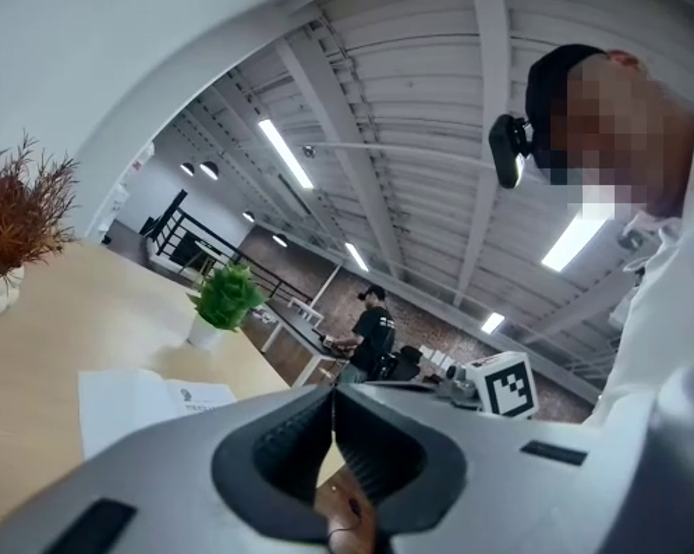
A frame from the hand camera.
Q: For this image, determine the depth of point column 213, row 283. Use a full sentence.
A: Looking through the camera, point column 213, row 283 is about 0.54 meters away.
Q: Guess how far point column 357, row 227 is from the lens. Use a full sentence.
A: Looking through the camera, point column 357, row 227 is about 4.34 meters away.
Q: is point column 375, row 152 further away than 3.5 meters from cam
True or false?
A: False
Q: Is point column 396, row 178 more remote from the camera than point column 413, row 159? True or false?
A: True
Q: Point column 271, row 123 is how far from the camera? Use a full sentence.
A: Point column 271, row 123 sits 1.96 meters from the camera.
